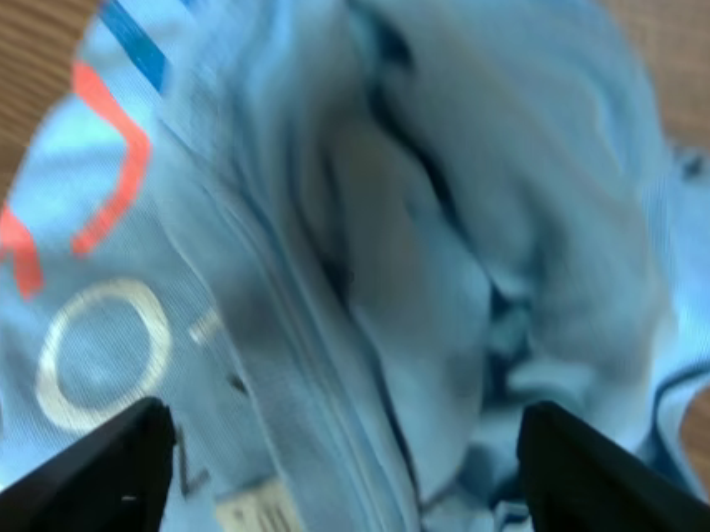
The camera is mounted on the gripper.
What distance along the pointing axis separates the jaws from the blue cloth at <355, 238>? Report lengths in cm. It's 3 cm.
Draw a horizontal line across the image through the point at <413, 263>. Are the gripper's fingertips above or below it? In the image, the gripper's fingertips are below the point at <413, 263>.
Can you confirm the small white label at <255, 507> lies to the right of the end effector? no
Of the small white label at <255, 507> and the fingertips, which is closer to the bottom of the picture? The small white label at <255, 507> is nearer the bottom of the picture than the fingertips.
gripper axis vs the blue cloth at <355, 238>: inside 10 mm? no
